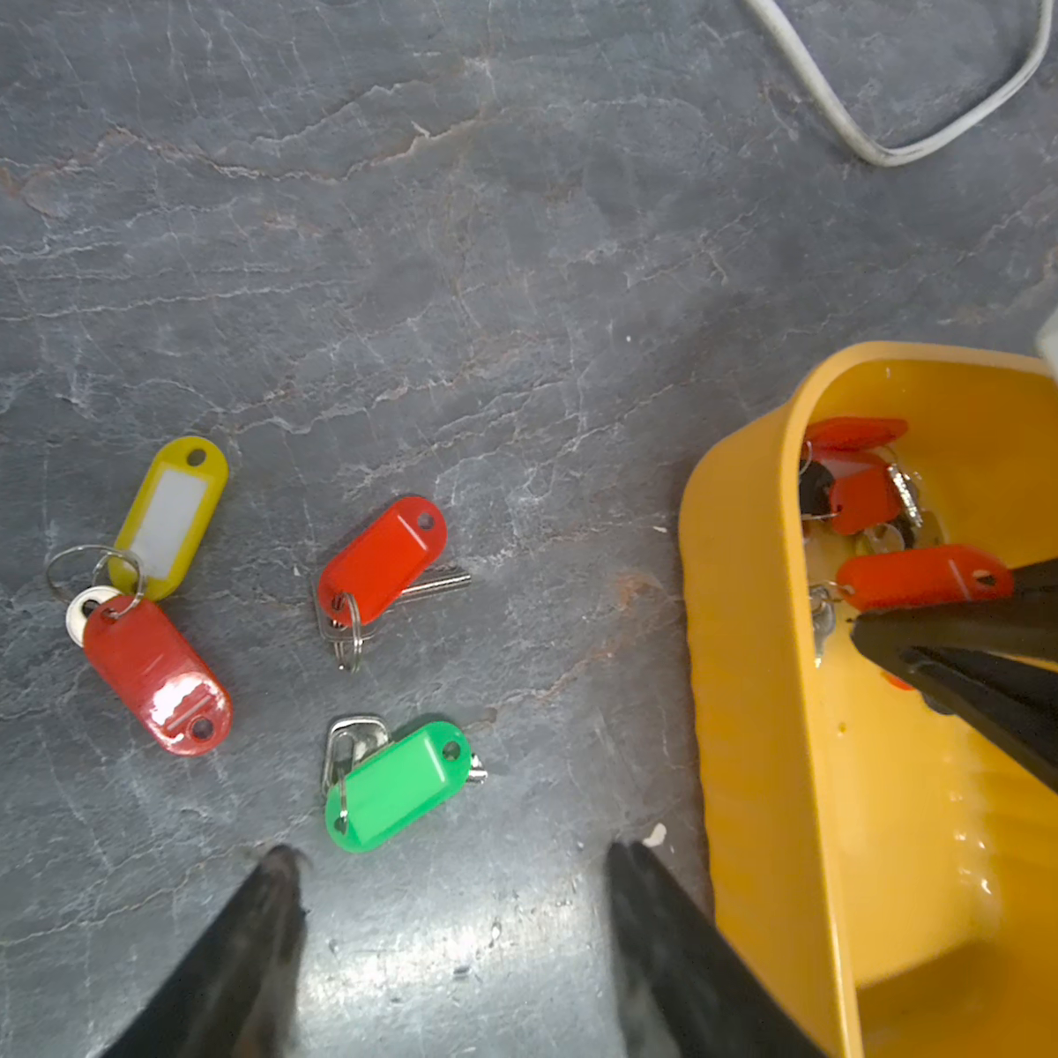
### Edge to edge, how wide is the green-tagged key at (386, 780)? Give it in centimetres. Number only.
4.4

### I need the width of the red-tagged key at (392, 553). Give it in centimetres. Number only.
2.2

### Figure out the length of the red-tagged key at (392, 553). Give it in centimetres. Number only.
4.8

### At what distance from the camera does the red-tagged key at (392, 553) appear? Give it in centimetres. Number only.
19.4

